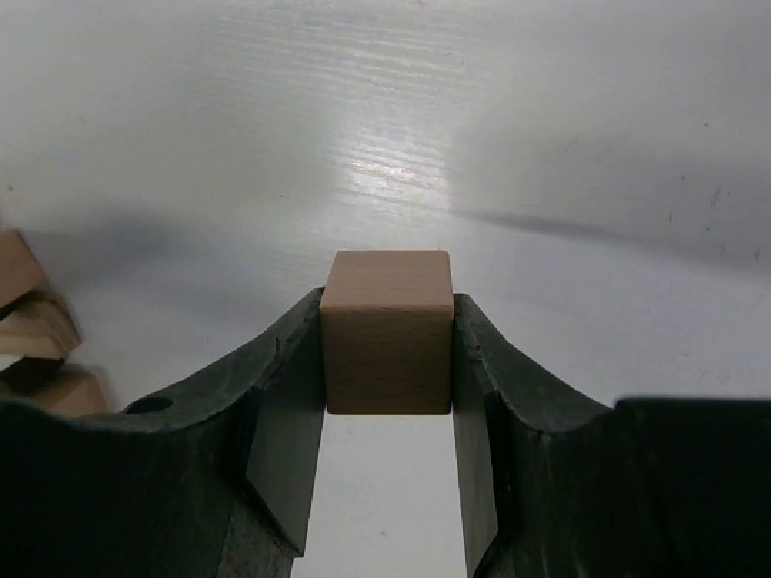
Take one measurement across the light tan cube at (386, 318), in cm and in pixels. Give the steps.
Real size ≈ 4.1 cm
Edge pixels: (386, 251), (386, 414)
Apparent size = 414 − 251 = 163 px
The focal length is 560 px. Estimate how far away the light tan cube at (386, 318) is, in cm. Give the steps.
Depth = focal length × real size / apparent size = 560 × 4.1 / 163 = 14.1 cm
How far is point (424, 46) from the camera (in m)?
0.180
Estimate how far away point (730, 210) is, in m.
0.171
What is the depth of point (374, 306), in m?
0.128
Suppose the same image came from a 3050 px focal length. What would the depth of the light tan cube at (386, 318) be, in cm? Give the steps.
Depth = focal length × real size / apparent size = 3050 × 4.1 / 163 = 76.7 cm
